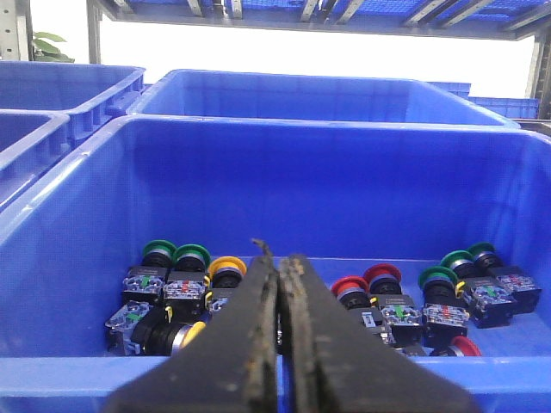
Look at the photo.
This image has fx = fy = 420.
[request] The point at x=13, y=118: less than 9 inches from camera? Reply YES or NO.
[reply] NO
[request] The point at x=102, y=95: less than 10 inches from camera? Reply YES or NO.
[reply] NO
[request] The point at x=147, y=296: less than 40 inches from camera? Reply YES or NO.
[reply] YES
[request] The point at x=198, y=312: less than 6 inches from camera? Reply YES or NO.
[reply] NO
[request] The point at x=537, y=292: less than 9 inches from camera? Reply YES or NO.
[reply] NO
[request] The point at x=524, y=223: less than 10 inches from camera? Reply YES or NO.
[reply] NO
